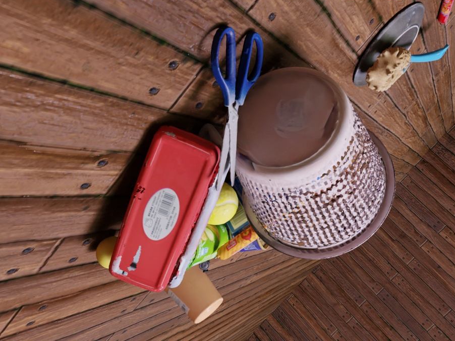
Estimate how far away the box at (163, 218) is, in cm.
55.3
